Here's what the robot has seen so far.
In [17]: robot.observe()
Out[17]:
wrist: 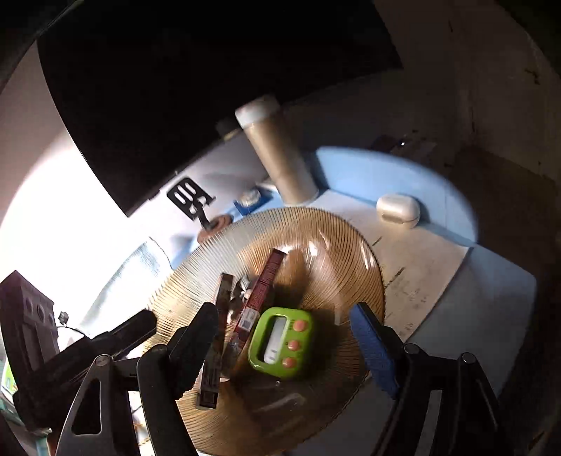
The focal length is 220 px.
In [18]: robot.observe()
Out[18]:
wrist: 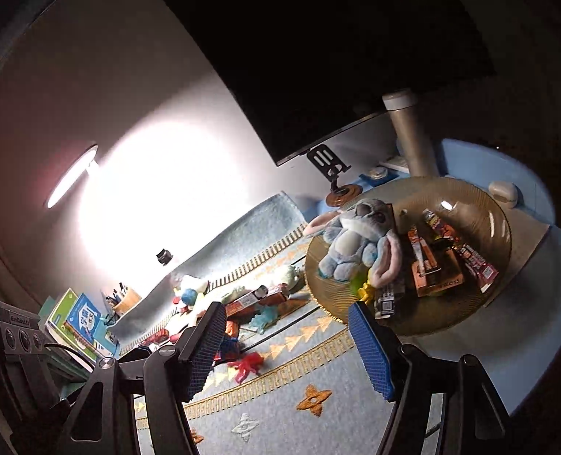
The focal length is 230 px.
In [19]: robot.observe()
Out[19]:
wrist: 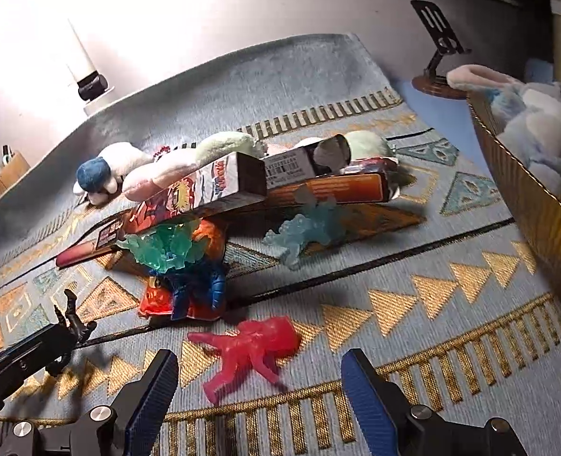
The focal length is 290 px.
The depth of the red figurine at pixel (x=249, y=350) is 0.124 m.
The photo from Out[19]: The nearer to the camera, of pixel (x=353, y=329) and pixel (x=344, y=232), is pixel (x=353, y=329).
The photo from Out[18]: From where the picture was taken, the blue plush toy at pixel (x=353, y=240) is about 0.278 m away.
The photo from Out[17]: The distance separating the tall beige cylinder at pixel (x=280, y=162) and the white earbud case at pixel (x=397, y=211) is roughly 0.191 m.
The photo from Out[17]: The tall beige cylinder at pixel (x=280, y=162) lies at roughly 0.324 m from the camera.
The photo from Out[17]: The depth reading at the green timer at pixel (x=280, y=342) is 0.197 m.
